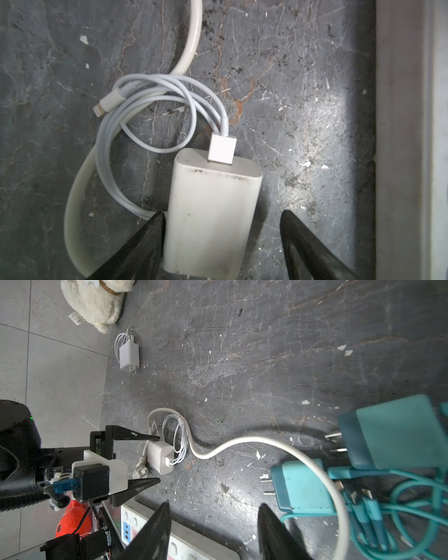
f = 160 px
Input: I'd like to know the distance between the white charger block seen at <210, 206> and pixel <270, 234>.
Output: The vector from the white charger block seen at <210, 206> to pixel <270, 234> has a length of 6.1 centimetres.
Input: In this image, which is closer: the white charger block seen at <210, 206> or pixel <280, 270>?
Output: Looking at the white charger block seen at <210, 206> and pixel <280, 270>, the camera sits closer to the white charger block seen at <210, 206>.
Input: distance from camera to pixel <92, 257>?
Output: Looking through the camera, pixel <92, 257> is about 11.1 centimetres away.
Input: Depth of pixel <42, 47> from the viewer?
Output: The distance between the lens and pixel <42, 47> is 10.6 centimetres.
